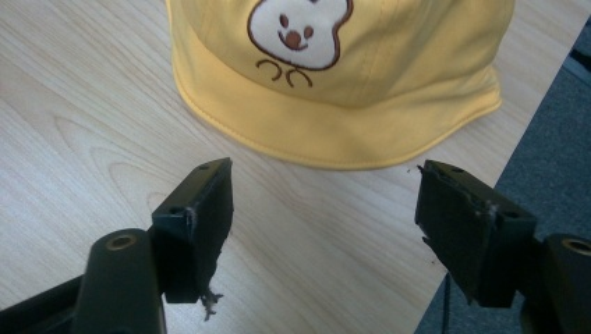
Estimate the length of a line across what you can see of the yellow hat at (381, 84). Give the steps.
True size: about 19.9 cm
Endpoints: (177, 84), (498, 84)
Size in the image = 498 - 177 = 321 px
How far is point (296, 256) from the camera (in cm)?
17.7
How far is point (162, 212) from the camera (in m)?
0.069
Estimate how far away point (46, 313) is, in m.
0.058
